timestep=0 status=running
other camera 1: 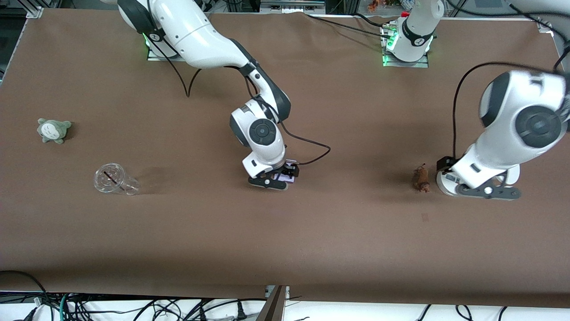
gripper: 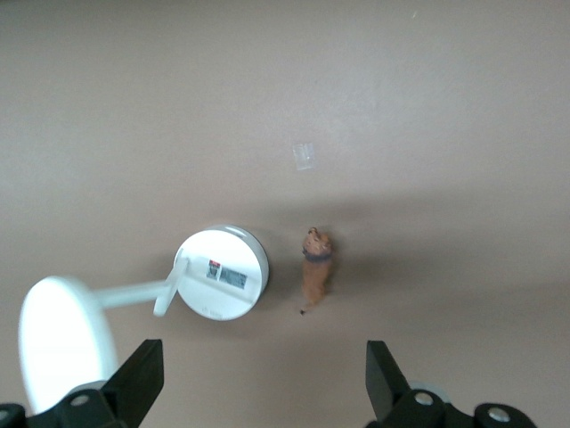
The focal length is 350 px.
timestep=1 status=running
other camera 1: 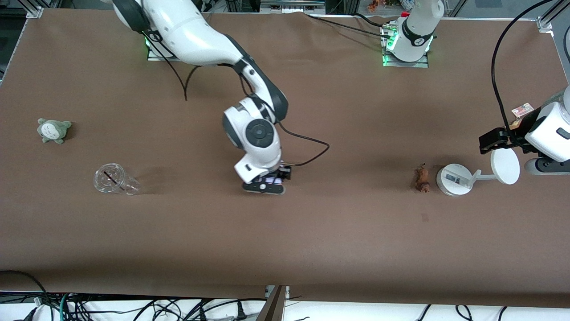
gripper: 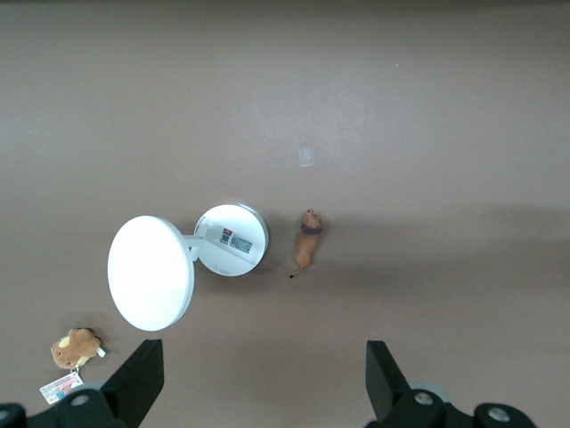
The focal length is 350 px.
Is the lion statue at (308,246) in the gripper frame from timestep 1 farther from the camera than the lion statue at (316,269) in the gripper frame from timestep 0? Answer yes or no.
Yes.
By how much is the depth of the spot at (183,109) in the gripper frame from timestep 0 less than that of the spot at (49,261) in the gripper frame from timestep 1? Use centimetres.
18.7 cm.
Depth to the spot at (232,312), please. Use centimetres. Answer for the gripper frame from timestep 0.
43.5 cm.
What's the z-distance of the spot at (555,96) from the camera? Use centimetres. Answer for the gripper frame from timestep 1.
51.0 cm.
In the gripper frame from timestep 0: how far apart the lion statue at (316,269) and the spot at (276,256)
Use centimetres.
7.9 cm.
